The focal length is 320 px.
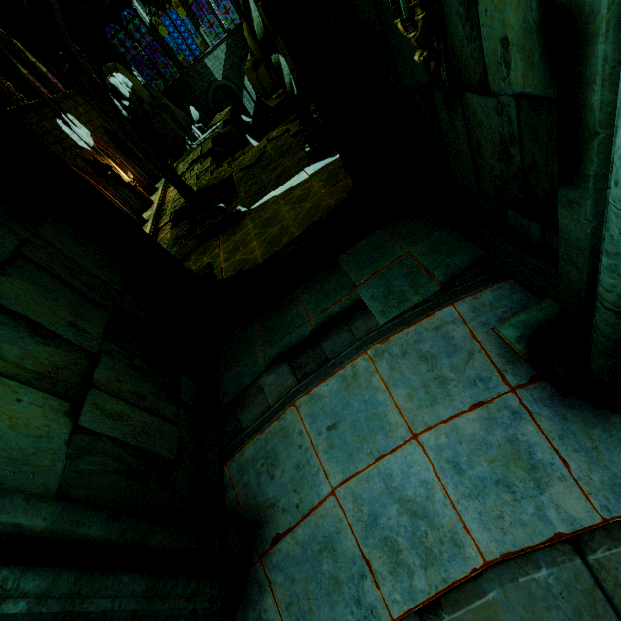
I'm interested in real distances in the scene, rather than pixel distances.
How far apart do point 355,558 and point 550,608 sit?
1231 mm

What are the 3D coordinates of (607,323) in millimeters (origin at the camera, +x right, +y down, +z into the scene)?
(1471, 67, 1564)

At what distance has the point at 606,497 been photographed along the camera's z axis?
6.45 ft

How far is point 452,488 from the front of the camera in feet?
7.88

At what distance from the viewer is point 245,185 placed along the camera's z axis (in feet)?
47.1

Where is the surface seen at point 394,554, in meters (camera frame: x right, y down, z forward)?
(0.62, 1.81, 2.35)

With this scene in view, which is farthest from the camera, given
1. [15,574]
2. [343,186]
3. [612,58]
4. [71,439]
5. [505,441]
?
[343,186]

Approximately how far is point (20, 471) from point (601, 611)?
3629 mm

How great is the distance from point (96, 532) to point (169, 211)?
1956 cm

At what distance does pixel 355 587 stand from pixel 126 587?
1567 millimetres

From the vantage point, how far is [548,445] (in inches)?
89.0

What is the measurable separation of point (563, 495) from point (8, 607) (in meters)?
3.20

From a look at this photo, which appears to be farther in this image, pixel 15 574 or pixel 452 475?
pixel 452 475

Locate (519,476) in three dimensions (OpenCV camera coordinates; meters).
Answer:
(1.48, 1.18, 2.24)

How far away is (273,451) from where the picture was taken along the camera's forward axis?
11.2 feet

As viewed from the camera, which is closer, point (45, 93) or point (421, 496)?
point (421, 496)

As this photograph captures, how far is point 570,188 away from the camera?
1.40m

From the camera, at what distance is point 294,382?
3.86 m

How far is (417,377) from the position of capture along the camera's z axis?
3.08 metres

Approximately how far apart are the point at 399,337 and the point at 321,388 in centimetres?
103

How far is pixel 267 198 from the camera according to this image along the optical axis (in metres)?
9.80

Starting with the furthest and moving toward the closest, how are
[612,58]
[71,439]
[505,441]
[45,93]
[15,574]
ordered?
[45,93] → [71,439] → [505,441] → [15,574] → [612,58]

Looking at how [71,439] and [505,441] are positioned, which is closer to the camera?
[505,441]
